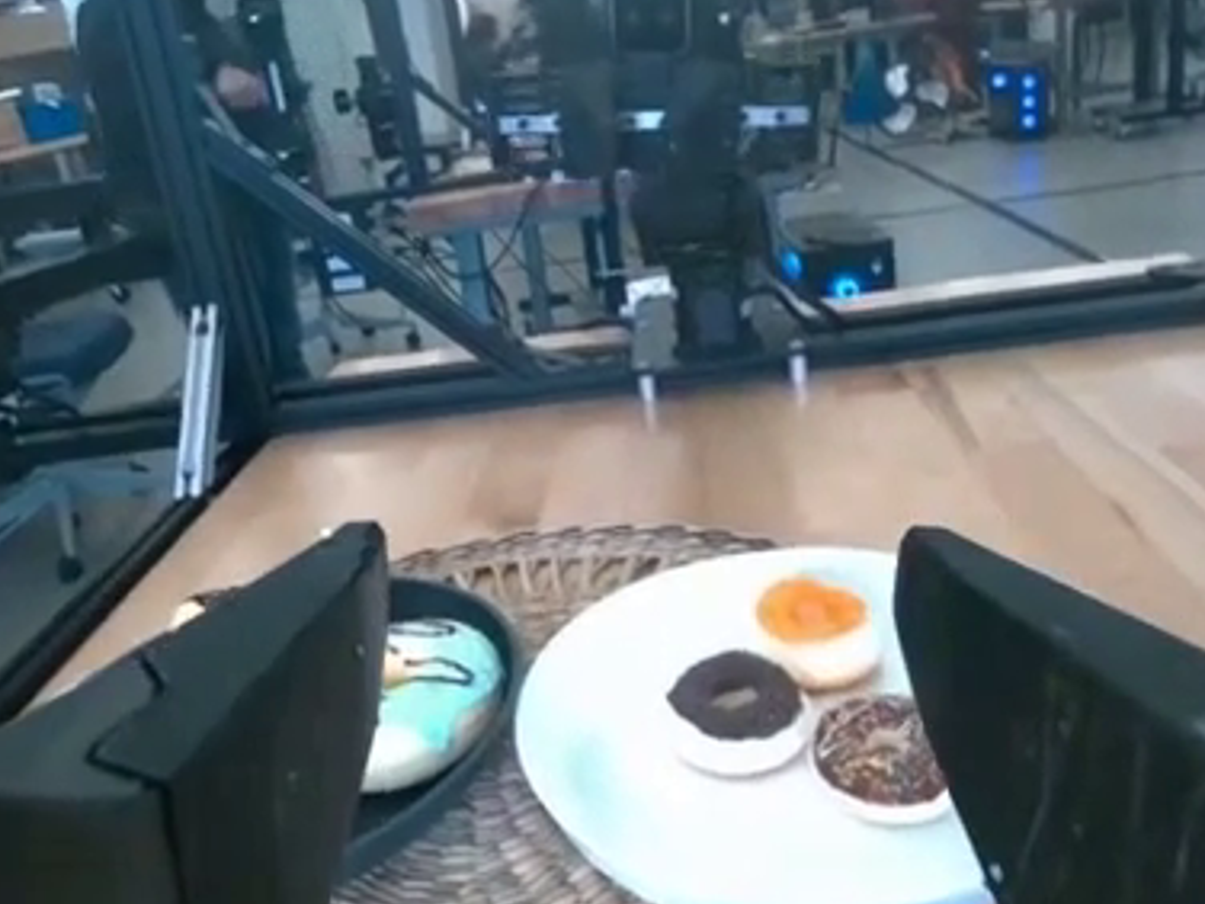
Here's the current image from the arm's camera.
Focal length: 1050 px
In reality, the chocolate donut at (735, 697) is 4.5 centimeters wide.
